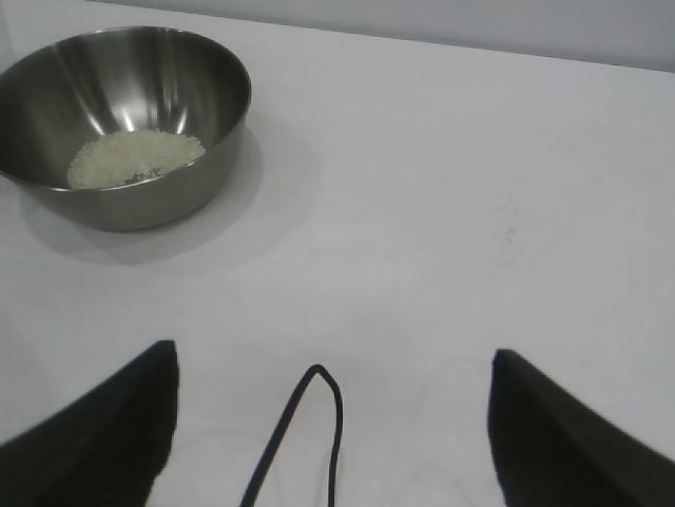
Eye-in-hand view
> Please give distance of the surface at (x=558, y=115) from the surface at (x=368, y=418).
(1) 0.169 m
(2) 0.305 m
(2)
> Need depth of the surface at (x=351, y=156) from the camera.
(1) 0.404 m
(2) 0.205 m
(1)
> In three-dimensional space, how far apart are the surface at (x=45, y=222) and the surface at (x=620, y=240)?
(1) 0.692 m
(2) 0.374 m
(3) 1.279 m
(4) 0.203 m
(2)
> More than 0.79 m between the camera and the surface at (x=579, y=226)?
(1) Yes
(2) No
(2)
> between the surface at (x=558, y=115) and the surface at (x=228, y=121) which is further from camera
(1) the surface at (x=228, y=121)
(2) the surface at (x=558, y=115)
(2)
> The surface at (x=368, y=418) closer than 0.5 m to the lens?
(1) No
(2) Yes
(2)
